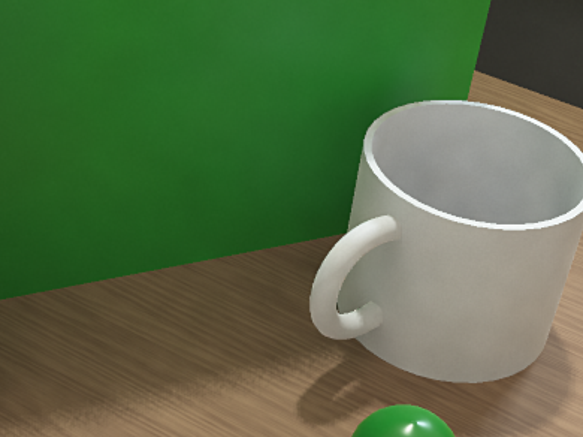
Q: What is the distance between the camera and the point at x=516, y=159? Roughly is fine.
A: Looks like 20 in.
Q: Distance of the mug at pixel x=446, y=265 from the lens? Roughly is fine.
A: Roughly 17 in from the viewpoint.
Q: Roughly how far is the point at x=289, y=89 from the mug at pixel x=446, y=265 in the actual scene? Roughly is fine.
A: That's roughly 4 in.
Q: Please report the distance between the lens and the point at x=353, y=112. Roughly is fine.
A: That's 20 in.
